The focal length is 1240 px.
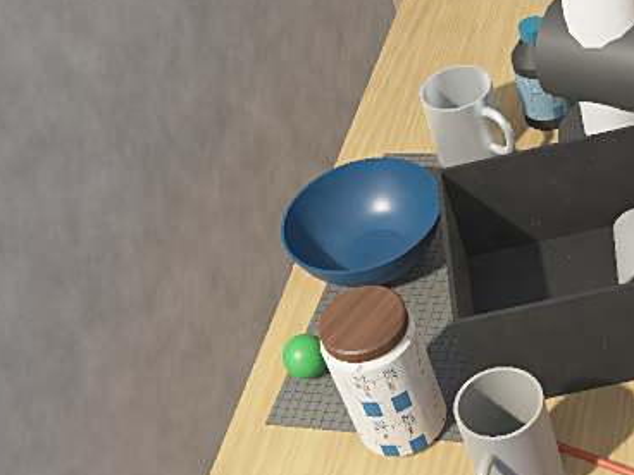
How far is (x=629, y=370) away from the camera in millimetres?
1061

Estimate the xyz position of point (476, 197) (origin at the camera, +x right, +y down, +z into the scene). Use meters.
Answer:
(0.152, -0.039, 1.182)

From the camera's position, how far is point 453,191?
1.178 metres

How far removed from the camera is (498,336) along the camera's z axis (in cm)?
102.9

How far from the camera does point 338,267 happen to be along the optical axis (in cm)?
127.9

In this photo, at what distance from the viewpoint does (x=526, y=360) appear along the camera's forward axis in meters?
1.050

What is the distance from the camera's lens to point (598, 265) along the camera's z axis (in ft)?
3.857

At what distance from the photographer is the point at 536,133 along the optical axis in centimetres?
135.0

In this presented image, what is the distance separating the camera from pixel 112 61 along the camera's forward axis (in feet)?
5.261

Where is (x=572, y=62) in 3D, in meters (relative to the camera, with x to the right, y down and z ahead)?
(0.245, -0.169, 1.176)

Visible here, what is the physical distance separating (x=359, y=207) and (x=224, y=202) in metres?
0.584

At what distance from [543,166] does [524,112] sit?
21.2 centimetres
